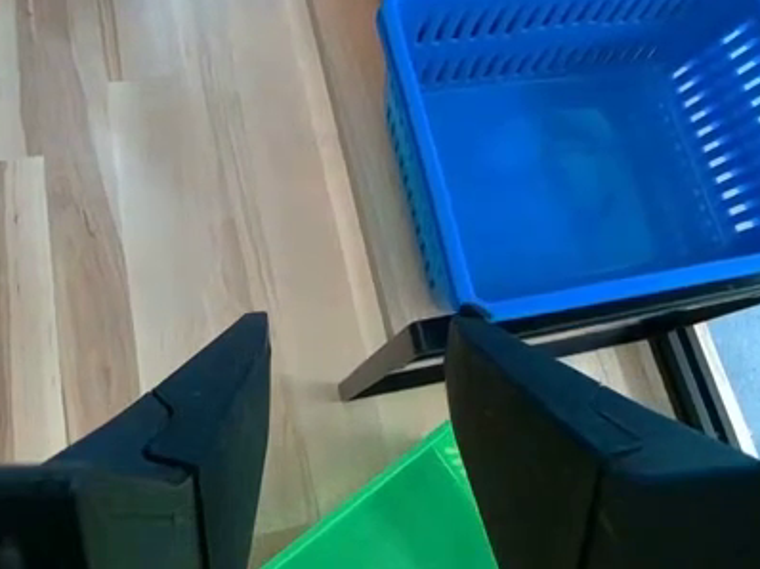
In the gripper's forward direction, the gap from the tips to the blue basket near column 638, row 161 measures 29 cm.
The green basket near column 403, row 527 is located 29 cm from the end effector's fingertips.
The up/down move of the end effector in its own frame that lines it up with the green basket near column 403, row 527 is 23 cm down.
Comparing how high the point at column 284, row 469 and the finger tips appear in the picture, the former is lower.
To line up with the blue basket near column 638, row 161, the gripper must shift right.
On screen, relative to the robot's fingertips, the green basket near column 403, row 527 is lower.
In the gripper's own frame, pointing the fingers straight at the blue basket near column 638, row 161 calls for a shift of 20 cm right and 4 cm down.
